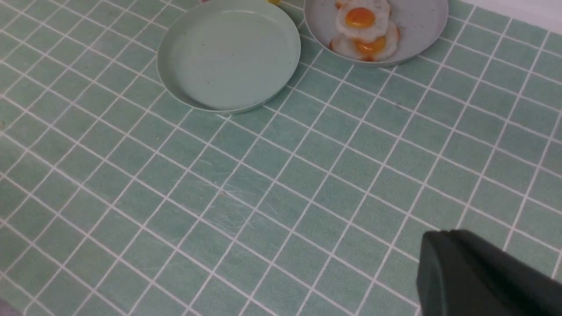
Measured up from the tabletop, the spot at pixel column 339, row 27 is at 2.0 cm.
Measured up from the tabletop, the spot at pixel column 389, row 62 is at 1.9 cm.
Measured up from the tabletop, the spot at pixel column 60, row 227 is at 0.0 cm.
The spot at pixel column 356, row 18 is 2.7 cm above the tabletop.
